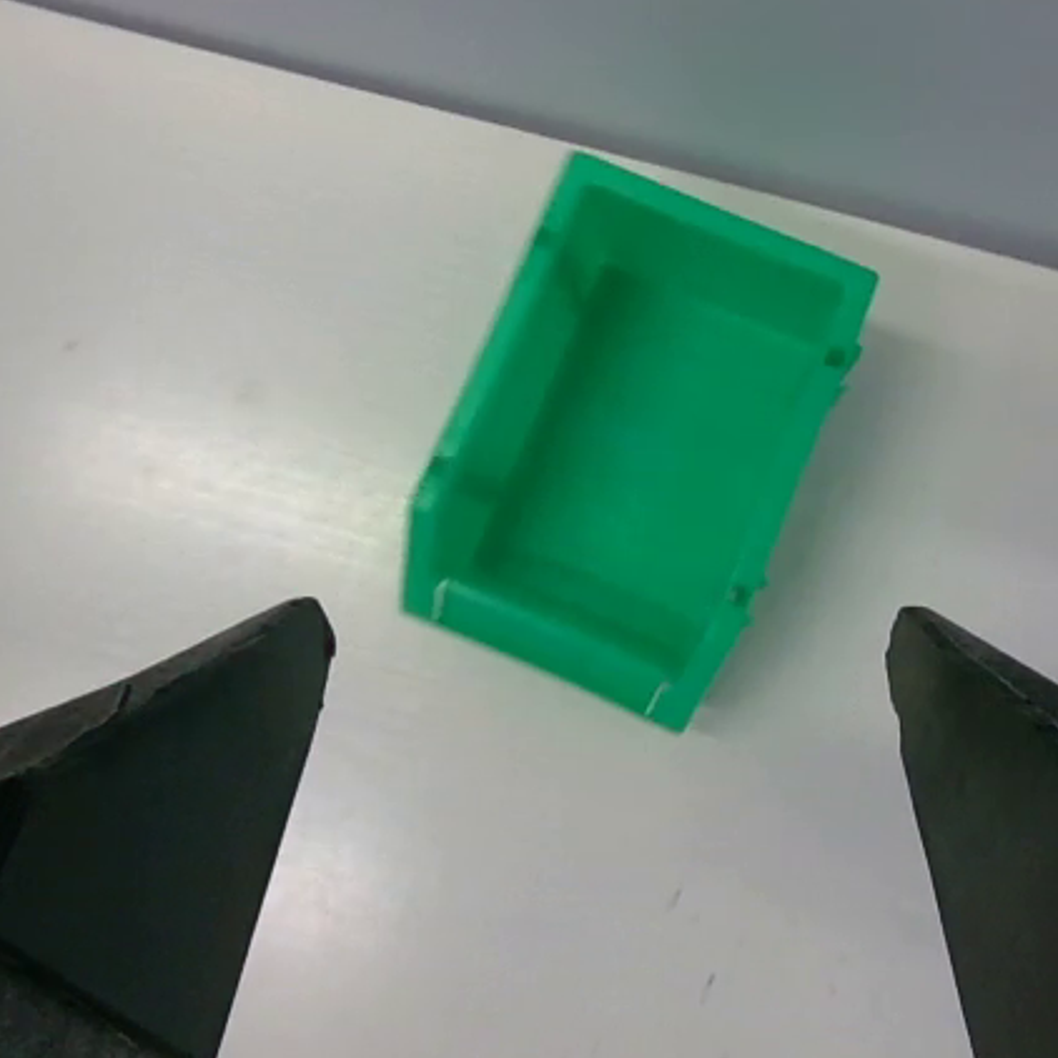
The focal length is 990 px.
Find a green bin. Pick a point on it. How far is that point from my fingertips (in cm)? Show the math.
Where the fingertips would meet: pixel (604, 624), depth ≈ 14.9 cm
Green bin: pixel (645, 457), depth ≈ 41.7 cm
Forward = object depth - fingertip depth = 41.7 - 14.9 = 26.8 cm
Right of the fingertips ≈ 0.8 cm
Down from the fingertips ≈ -3.7 cm
Straight-line distance = sqrt(forward^2 + right^2 + down^2) = sqrt(26.8^2 + 0.8^2 + (-3.7)^2) = 27.1 cm
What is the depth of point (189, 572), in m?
0.42
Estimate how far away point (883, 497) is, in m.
0.41
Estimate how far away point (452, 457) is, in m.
0.34
